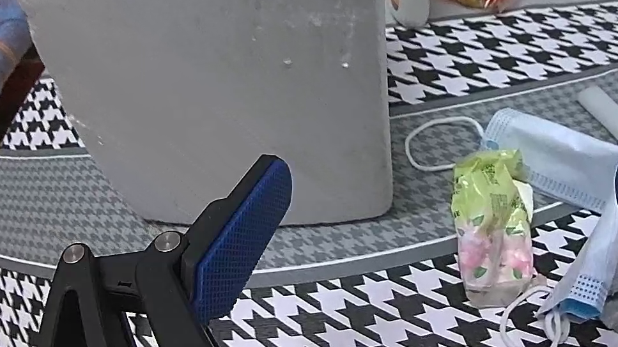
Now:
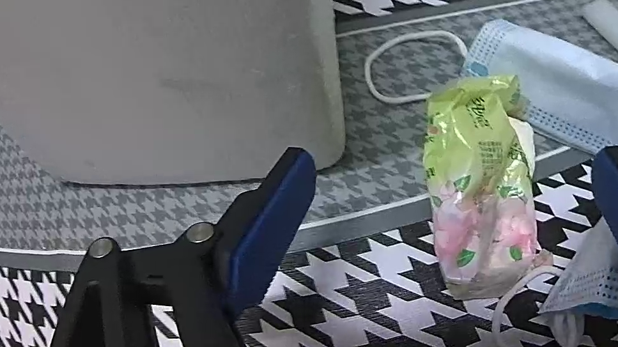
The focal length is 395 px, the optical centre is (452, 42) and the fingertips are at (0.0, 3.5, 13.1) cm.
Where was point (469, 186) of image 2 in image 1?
[483, 222]
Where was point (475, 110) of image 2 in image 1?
[487, 173]
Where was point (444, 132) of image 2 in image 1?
[466, 187]
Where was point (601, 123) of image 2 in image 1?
[584, 183]
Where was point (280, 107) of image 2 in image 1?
[355, 171]
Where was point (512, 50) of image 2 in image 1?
[516, 131]
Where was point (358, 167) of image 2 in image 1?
[402, 216]
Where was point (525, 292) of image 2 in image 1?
[524, 304]
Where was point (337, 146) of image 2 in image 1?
[388, 201]
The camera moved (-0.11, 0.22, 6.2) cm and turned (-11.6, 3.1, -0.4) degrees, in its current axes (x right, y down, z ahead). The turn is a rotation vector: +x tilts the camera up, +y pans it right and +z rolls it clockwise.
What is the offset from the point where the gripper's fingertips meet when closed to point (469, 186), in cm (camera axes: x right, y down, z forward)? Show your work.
Same point in image 1: (483, 222)
Lens distortion: too large to triangulate
Estimated depth ≈ 11.5 cm
Right of the camera ≈ 0.5 cm
Down from the camera ≈ 4.4 cm
Offset = (right, down, depth) − fingertips = (0.5, 4.4, 11.5) − (0.0, 3.5, 13.1) = (0.5, 0.9, -1.6) cm
Between the fingers? yes
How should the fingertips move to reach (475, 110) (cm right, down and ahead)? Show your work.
Same point in image 1: (487, 173)
Lens distortion: too large to triangulate
Estimated depth ≈ 13.6 cm
Right of the camera = (x − centre x) × depth / focal length = (475 − 452) × 13.6 / 395 = 0.8 cm
Down from the camera = (y − centre y) × depth / focal length = (110 − 42) × 13.6 / 395 = 2.3 cm
Offset = (right, down, depth) − fingertips = (0.8, 2.3, 13.6) − (0.0, 3.5, 13.1) = (0.8, -1.2, 0.5) cm
Between the fingers? maybe
